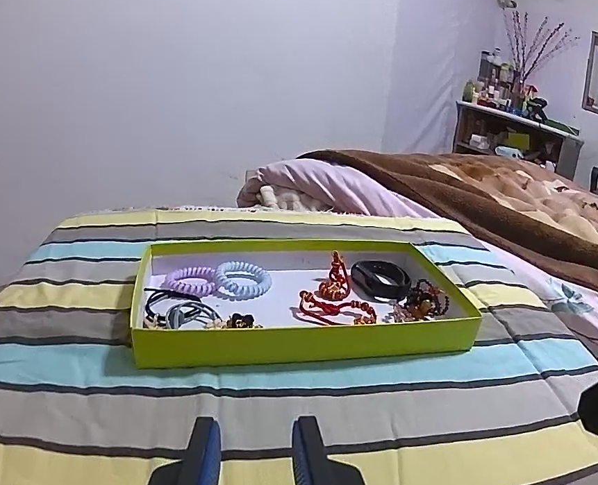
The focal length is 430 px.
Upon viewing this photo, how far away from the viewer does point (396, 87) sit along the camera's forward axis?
80.40 inches

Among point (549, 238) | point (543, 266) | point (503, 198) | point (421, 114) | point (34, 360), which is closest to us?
point (34, 360)

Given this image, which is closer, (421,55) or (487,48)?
(421,55)

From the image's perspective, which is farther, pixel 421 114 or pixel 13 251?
pixel 421 114

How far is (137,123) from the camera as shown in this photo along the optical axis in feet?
4.266

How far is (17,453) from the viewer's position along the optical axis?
0.189 meters

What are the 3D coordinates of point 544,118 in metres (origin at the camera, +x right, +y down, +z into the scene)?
(1.500, -0.816, 2.235)

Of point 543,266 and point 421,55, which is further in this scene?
point 421,55

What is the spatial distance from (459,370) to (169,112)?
130.3cm

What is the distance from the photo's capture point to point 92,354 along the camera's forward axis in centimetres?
28.4

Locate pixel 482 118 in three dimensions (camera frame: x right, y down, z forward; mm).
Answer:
(1187, -843, 2522)

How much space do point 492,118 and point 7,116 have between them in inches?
102.06

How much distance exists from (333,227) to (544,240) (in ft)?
1.602

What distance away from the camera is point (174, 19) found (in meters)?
1.239

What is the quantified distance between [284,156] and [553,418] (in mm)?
1571

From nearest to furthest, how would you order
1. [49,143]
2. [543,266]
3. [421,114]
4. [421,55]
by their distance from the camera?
[543,266] < [49,143] < [421,55] < [421,114]

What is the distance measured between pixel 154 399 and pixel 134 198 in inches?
49.08

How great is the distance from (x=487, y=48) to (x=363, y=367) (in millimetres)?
2881

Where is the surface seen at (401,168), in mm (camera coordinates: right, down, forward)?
(224, -167, 913)

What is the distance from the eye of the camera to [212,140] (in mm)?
1500

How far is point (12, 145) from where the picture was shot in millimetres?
1047

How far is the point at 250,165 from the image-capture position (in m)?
1.649

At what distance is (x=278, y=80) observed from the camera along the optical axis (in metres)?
1.591
